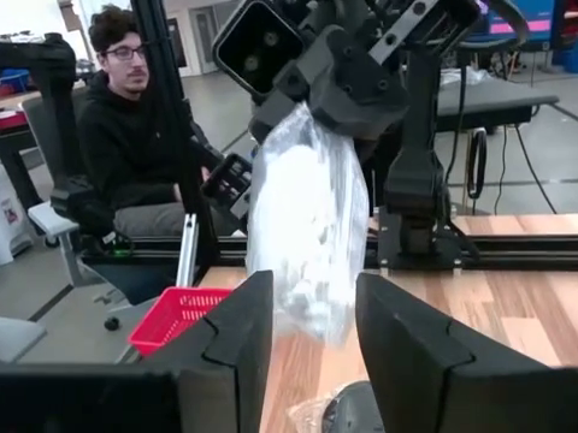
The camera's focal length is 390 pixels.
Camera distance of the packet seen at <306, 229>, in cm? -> 14.3 cm
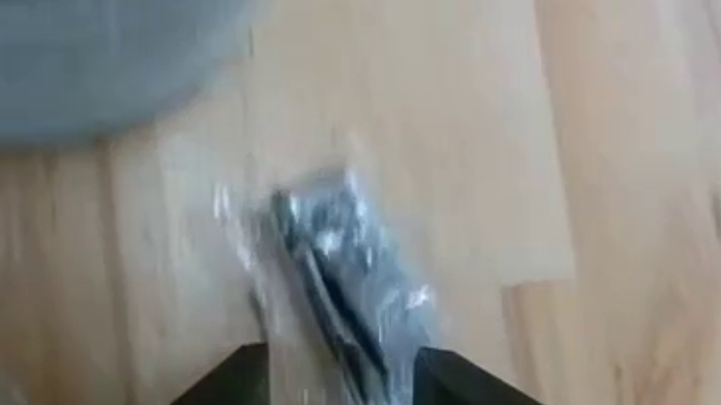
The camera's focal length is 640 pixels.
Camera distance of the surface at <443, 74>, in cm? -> 14.1 cm
